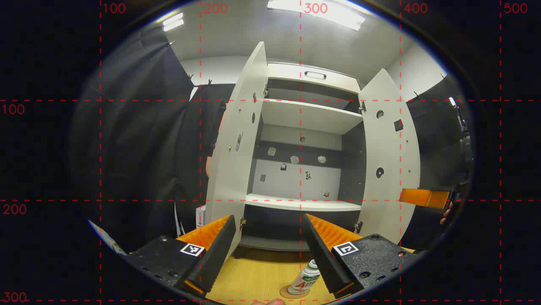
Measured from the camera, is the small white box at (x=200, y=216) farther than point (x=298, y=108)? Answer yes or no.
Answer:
No
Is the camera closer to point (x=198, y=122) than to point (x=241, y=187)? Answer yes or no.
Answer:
No
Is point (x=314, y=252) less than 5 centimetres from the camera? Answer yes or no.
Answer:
No
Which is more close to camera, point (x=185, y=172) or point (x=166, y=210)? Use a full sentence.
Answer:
Between point (x=185, y=172) and point (x=166, y=210), the one closer to the camera is point (x=166, y=210).
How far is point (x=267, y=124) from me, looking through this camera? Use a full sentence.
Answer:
The distance from the camera to point (x=267, y=124) is 76.5 centimetres.
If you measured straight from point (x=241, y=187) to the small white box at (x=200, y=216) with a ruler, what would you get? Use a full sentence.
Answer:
As the crow flies, point (x=241, y=187) to the small white box at (x=200, y=216) is 22.5 centimetres.
